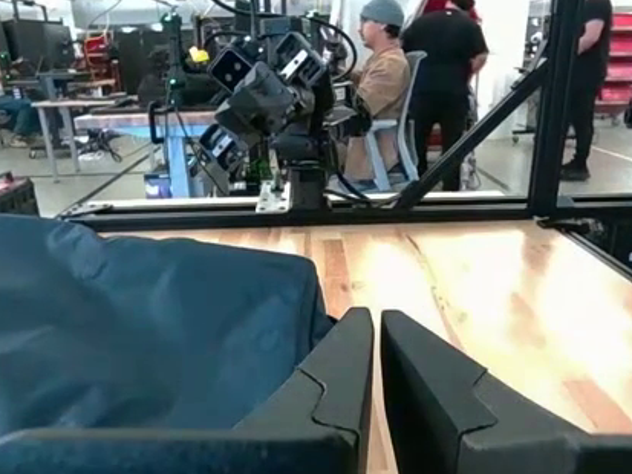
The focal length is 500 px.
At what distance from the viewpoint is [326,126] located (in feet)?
2.405

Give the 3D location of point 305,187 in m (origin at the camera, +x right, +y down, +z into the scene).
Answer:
(-0.016, -0.076, 0.762)

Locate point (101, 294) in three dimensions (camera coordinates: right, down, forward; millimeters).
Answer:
(-158, 43, 370)

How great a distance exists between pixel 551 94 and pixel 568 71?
0.037 m

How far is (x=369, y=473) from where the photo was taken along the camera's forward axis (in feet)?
1.012

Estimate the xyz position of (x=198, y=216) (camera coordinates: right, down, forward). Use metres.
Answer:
(-0.185, -0.032, 0.787)

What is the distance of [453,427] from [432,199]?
791mm

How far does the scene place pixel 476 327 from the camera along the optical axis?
18.42 inches

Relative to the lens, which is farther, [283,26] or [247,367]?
[283,26]

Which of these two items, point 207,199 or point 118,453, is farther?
point 207,199

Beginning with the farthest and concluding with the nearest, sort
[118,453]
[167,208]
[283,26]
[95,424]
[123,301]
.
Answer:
[167,208]
[283,26]
[123,301]
[95,424]
[118,453]

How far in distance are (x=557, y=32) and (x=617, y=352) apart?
476mm

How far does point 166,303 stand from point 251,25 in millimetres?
414

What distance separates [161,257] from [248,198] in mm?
485

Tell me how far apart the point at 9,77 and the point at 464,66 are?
4.244 m

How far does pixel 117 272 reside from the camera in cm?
38.5

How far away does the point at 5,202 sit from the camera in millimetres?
3234

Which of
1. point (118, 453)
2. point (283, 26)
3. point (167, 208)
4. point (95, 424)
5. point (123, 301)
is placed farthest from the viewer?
point (167, 208)

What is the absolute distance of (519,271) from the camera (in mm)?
593

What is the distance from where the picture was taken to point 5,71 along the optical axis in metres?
4.612

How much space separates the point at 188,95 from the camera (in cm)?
231.4

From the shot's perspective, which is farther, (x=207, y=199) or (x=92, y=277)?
(x=207, y=199)

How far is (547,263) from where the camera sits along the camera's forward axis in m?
0.611
